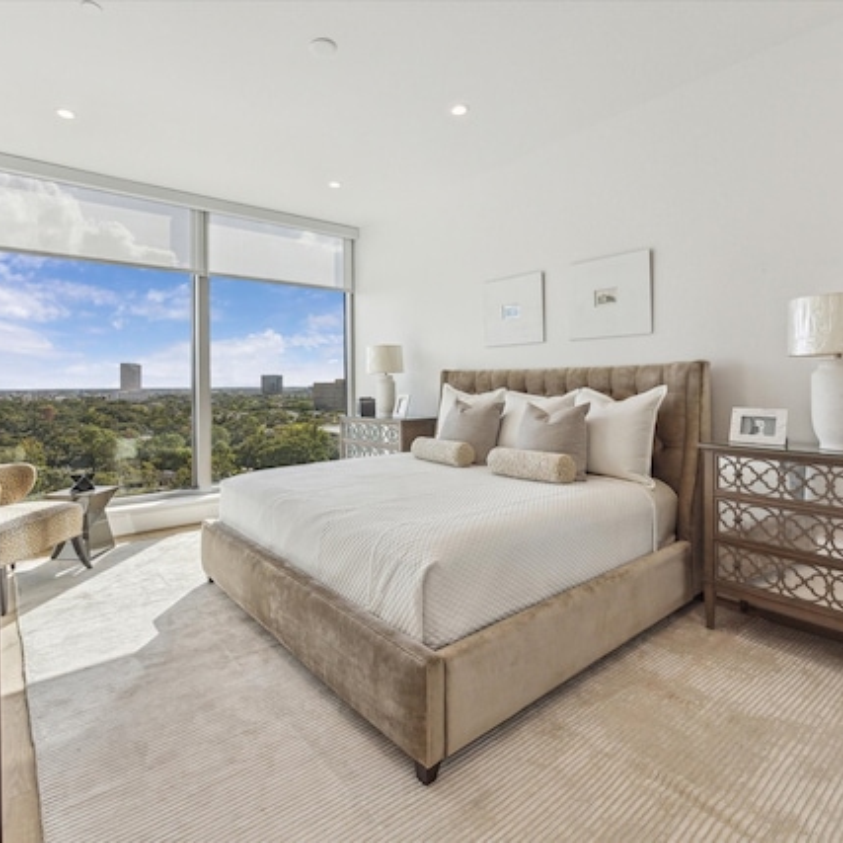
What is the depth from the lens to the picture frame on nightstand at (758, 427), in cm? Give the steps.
Opposite edges: (729, 424), (787, 427)
Physical size across the line of sight ≈ 28.7 cm
Size in pixels = sqrt((787 - 729)^2 + (427 - 424)^2) = 58 px
Focal length ≈ 510 px
Depth = focal length * physical size / size in pixels = 510 * 28.7 / 58 = 252.4 cm
